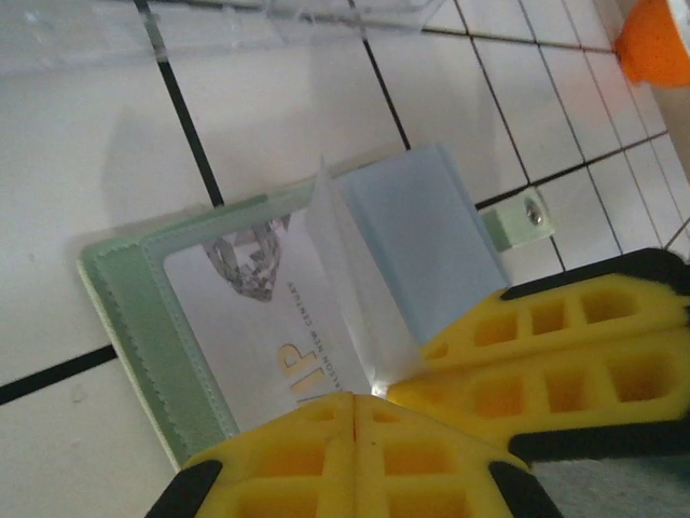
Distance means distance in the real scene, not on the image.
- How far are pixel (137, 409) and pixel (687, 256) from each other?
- ~51.9 cm
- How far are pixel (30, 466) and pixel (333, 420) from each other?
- ~6.8 cm
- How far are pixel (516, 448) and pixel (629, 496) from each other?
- ~1.7 cm
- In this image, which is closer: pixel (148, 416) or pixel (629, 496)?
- Pixel (629, 496)
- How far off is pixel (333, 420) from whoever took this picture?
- ~7.8 cm
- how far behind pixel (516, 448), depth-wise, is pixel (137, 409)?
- ~3.3 cm
